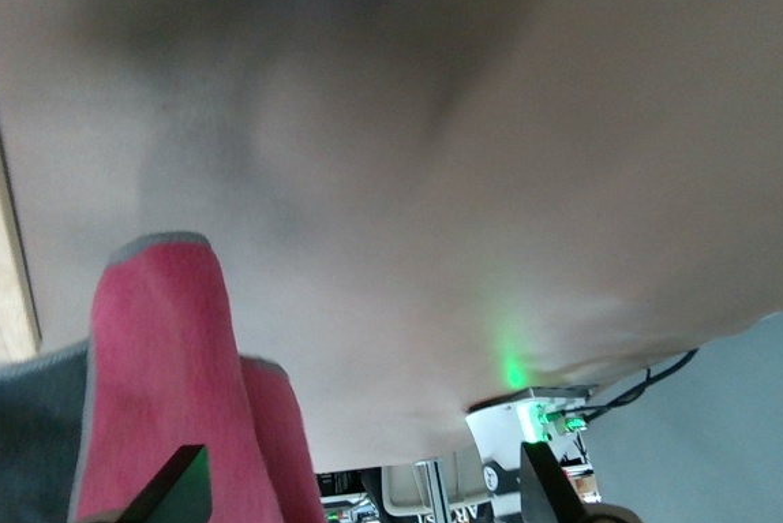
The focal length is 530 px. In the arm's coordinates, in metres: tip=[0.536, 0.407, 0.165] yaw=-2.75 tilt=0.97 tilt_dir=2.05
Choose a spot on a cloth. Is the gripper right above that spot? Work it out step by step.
Cloth: pixel (169, 389)
Spot straight below the gripper: (336, 126)
Error right in the image ≈ -0.071 m
Error up in the image ≈ -0.023 m
Image right, in the arm's axes = (cos(yaw), sin(yaw)) = (cos(-2.75), sin(-2.75)) = (-0.924, -0.382)
Image up, in the arm's axes = (-sin(yaw), cos(yaw)) = (0.382, -0.924)
Move = error right × image right + error up × image up = -0.071 × (-0.924, -0.382) + (-0.023) × (0.382, -0.924) = (0.057, 0.048) m
New position = tip + move = (0.536, 0.407) + (0.057, 0.048) = (0.593, 0.455) m
Distance to move = √(0.057² + 0.048²) = 0.075 m
Lined up (within 0.02 m)? 0.075 ≥ 0.02, so no
